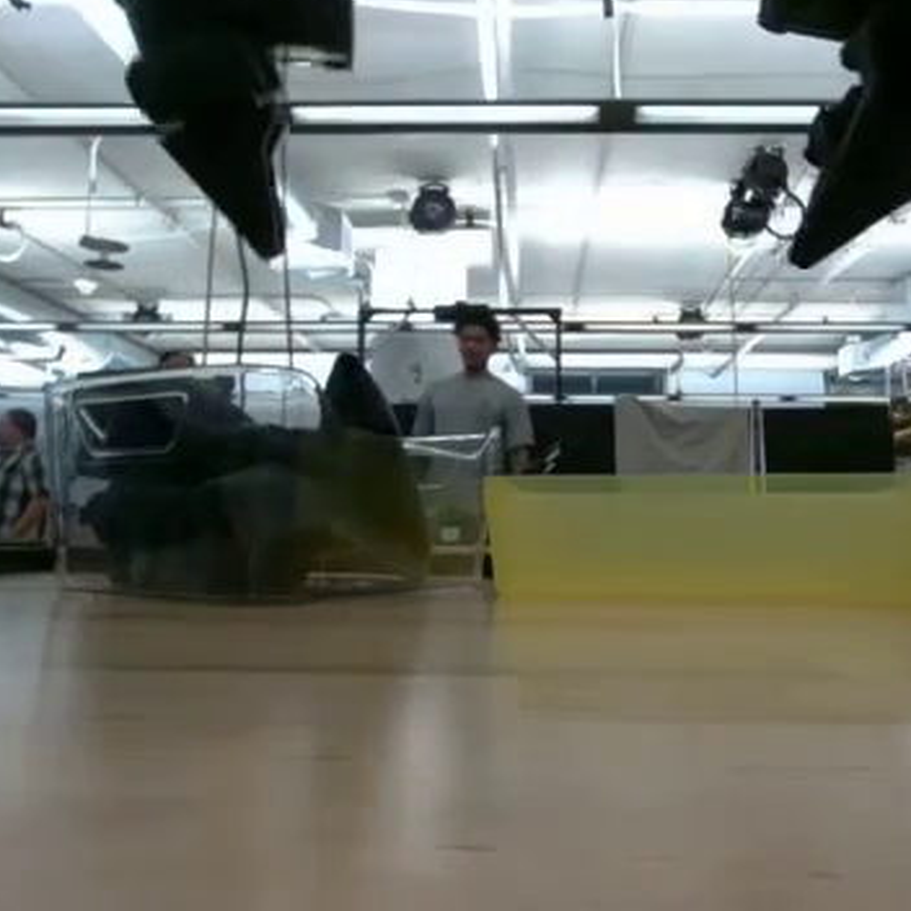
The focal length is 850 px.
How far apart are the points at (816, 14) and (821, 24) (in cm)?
0.7
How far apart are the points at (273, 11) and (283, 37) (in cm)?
1.2
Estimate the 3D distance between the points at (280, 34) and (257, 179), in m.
0.073
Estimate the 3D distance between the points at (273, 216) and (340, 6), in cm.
11.0
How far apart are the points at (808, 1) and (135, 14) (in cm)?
31.6
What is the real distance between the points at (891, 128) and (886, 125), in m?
0.002
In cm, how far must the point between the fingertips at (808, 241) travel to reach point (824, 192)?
2.7
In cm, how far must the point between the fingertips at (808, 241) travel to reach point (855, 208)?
2.8
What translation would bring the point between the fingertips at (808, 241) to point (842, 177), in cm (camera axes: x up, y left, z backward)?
1.8, -0.4, 2.6
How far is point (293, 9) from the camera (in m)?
0.423
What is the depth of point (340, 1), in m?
0.427
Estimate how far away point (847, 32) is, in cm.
37.5
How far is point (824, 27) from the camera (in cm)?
37.6
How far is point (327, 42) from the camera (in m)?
0.431
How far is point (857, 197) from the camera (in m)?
0.322
